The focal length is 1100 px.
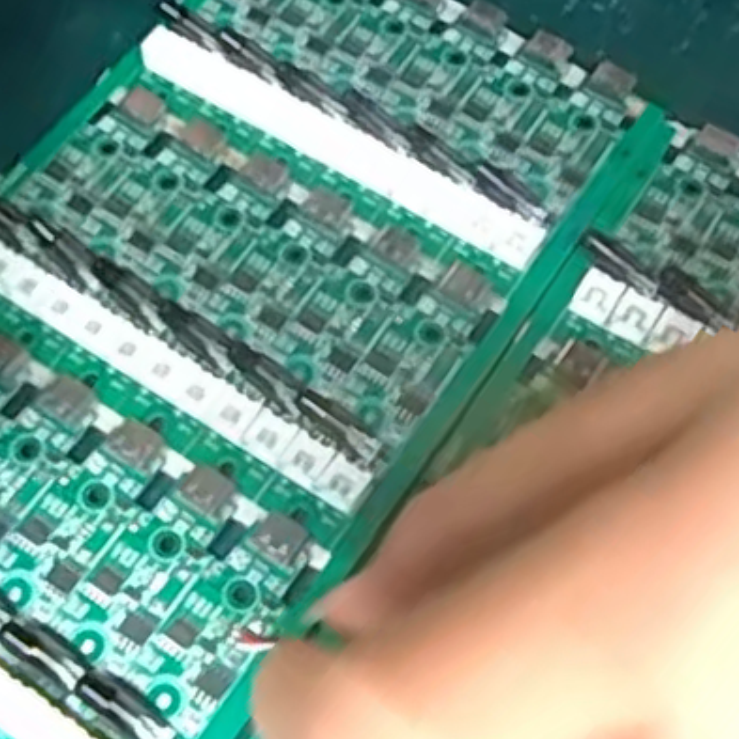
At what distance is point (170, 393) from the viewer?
0.201m

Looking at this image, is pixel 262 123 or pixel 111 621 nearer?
pixel 111 621

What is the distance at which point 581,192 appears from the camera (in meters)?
0.235

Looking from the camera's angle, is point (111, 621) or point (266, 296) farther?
point (266, 296)

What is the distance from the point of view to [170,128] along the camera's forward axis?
0.236m

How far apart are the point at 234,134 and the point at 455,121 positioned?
0.157 ft

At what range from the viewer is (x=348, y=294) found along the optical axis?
0.718 feet

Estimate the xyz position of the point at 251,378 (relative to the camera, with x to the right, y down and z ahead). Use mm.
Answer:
(-23, 2, 206)

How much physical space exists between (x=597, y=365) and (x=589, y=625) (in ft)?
0.328

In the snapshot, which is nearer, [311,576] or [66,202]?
[311,576]

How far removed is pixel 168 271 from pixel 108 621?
0.072 meters

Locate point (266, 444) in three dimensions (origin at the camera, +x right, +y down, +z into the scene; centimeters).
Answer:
(-1.9, 1.4, 19.7)

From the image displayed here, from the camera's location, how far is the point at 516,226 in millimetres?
224

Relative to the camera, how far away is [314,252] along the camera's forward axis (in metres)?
0.223

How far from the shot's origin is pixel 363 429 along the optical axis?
8.06 inches

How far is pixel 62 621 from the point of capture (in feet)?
0.602

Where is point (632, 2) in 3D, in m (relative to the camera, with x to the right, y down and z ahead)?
(0.061, -0.085, 0.262)

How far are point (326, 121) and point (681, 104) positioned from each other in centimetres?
7.8

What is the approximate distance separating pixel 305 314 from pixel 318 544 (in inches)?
1.85

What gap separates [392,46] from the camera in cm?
25.0

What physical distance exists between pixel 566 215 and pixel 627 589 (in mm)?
127
